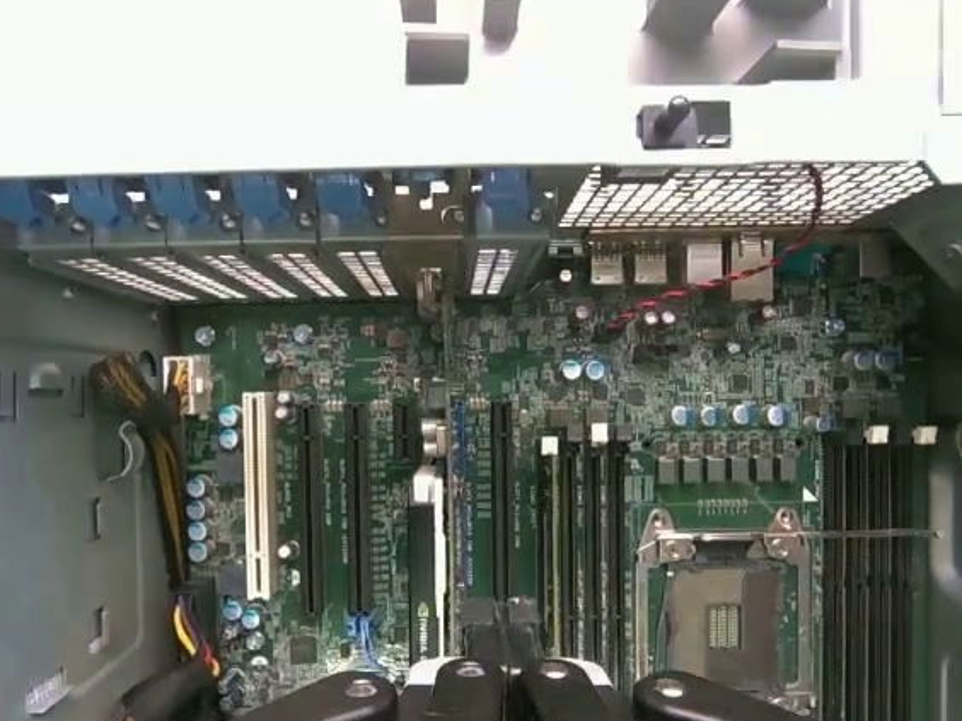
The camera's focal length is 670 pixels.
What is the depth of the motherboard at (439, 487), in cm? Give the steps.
Real size ≈ 27.9 cm
Edges: (187, 492), (844, 481)
Size in the image = √((844 - 187)² + (492 - 481)²) = 657 px
Distance from the camera = focal length × real size / size in the image = 670 × 27.9 / 657 = 28.5 cm
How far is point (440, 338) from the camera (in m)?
0.287
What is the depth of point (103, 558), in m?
0.235
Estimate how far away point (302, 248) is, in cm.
18.5
